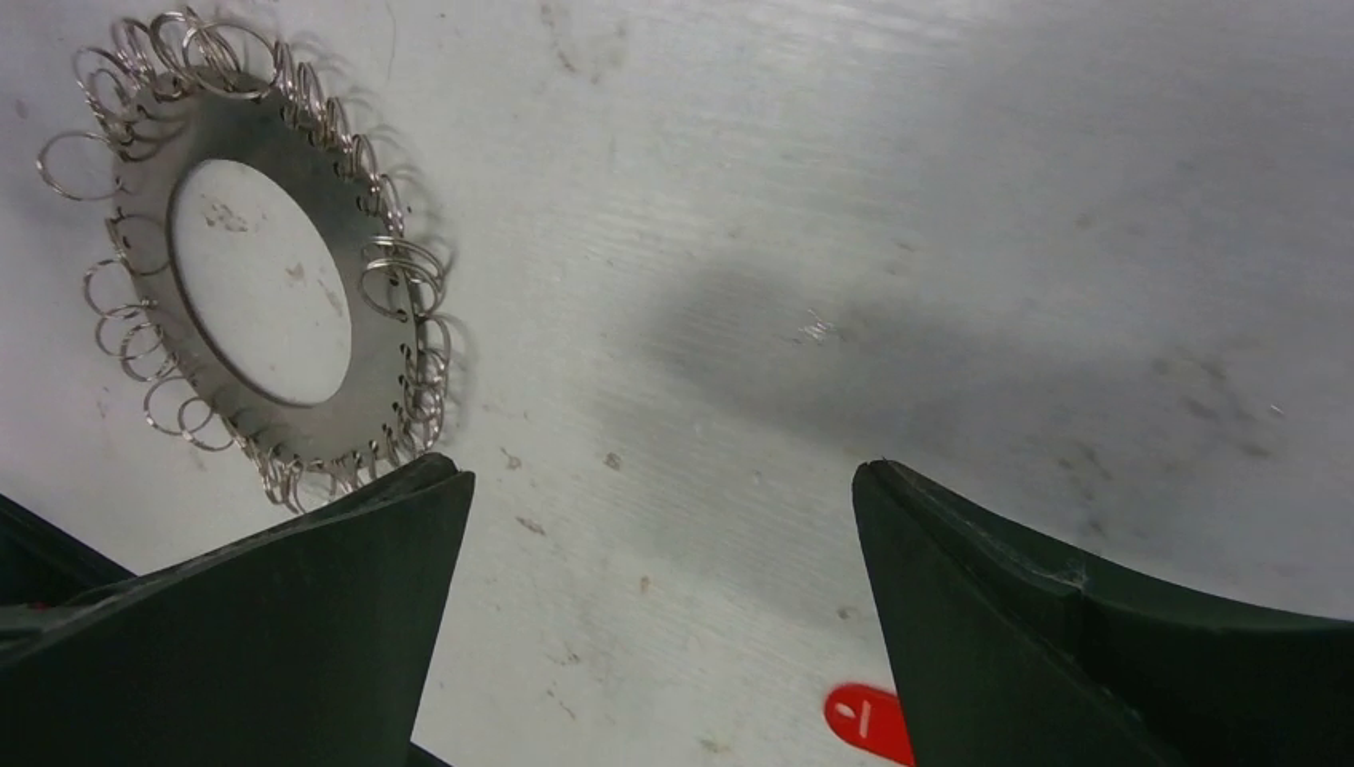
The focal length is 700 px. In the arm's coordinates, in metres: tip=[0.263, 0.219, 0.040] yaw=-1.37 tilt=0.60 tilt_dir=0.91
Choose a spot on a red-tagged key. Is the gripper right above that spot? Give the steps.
Red-tagged key: pixel (863, 710)
Going straight down, the gripper lands at: (717, 398)
Offset right in the image ≈ 0.048 m
Offset up in the image ≈ -0.088 m
Image right, in the arm's axes = (cos(yaw), sin(yaw)) = (cos(-1.37), sin(-1.37)) = (0.199, -0.980)
Image up, in the arm's axes = (-sin(yaw), cos(yaw)) = (0.980, 0.199)
Move = offset right × image right + offset up × image up = 0.048 × (0.199, -0.980) + (-0.088) × (0.980, 0.199) = (-0.077, -0.065) m
Goal = tip + move = (0.263, 0.219) + (-0.077, -0.065) = (0.186, 0.154) m
Distance to move = √((-0.077)² + (-0.065)²) = 0.101 m
Lined up (within 0.02 m)? 0.101 ≥ 0.02, so no
